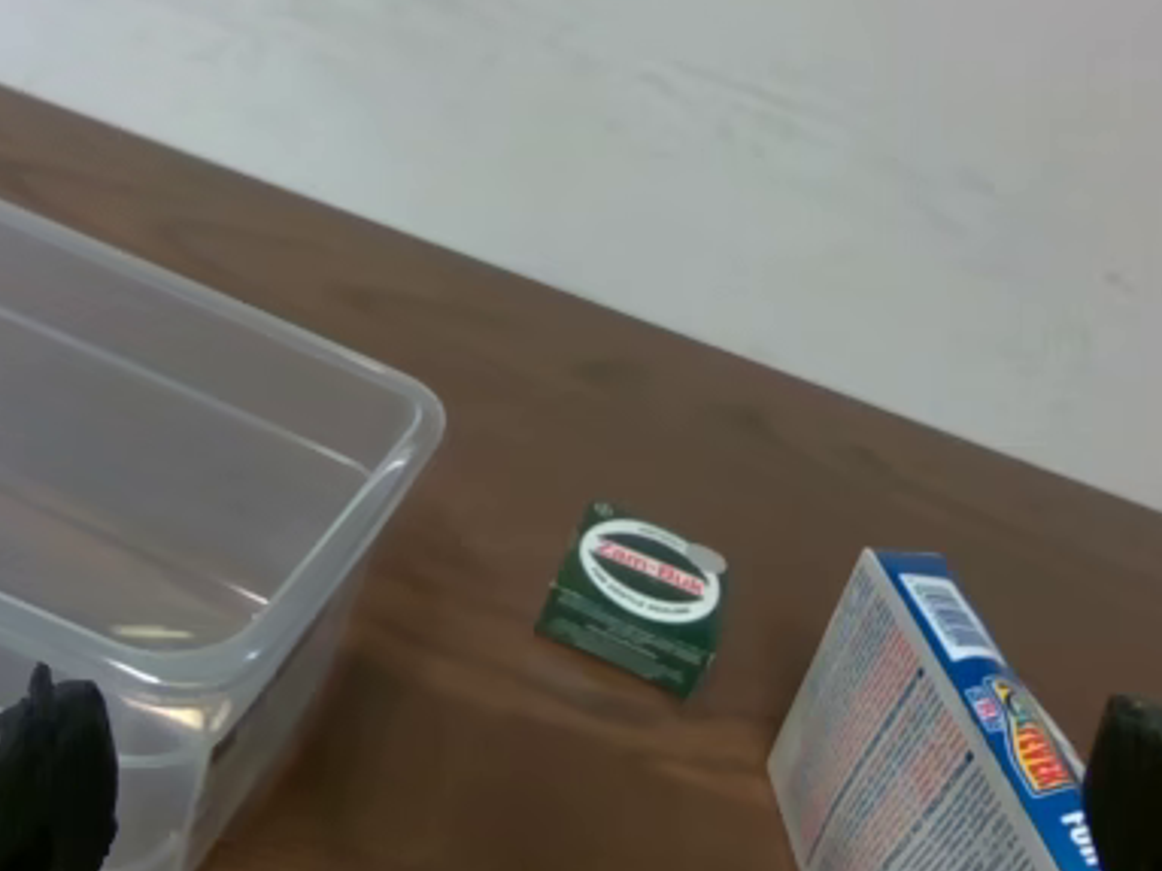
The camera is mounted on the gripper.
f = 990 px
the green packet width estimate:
6.1 cm.
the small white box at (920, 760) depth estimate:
25.5 cm.
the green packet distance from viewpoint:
34.9 cm.
